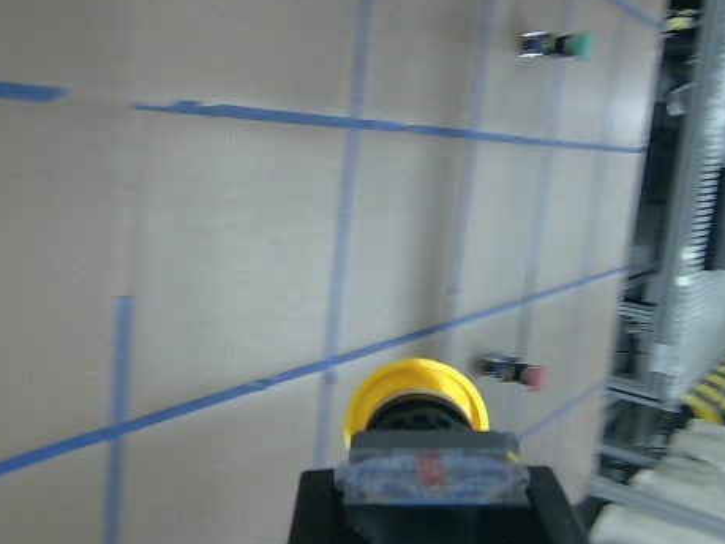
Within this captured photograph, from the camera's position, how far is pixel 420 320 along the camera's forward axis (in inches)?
34.72

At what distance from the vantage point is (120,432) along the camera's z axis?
0.551m

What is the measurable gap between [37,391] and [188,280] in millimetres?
138

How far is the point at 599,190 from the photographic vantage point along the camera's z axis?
1.308m

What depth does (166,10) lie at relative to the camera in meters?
0.515

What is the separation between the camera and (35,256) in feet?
1.544

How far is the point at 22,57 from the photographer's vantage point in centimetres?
44.0

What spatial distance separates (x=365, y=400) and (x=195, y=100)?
416mm

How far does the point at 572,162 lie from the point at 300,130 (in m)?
0.667

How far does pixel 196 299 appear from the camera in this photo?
23.15 inches

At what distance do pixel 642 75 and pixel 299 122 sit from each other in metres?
0.983

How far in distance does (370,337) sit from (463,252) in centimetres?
20.7

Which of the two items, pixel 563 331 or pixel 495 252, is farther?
pixel 563 331

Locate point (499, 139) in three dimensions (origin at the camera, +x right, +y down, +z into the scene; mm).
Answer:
(182, -175, 963)

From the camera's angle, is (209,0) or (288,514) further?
(288,514)

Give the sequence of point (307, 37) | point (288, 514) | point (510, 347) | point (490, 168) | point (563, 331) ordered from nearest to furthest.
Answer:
point (307, 37) < point (288, 514) < point (490, 168) < point (510, 347) < point (563, 331)

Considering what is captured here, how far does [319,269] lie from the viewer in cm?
70.7

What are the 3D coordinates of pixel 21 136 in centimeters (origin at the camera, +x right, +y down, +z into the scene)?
(-20.9, -8.3, 44.8)

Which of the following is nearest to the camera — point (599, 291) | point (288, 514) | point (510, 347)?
point (288, 514)

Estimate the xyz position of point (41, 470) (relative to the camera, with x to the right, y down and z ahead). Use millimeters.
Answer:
(-218, 134, 503)

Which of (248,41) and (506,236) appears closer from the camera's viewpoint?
(248,41)

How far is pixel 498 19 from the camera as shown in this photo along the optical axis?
901mm

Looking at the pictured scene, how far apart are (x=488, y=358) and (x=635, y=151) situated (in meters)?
0.648
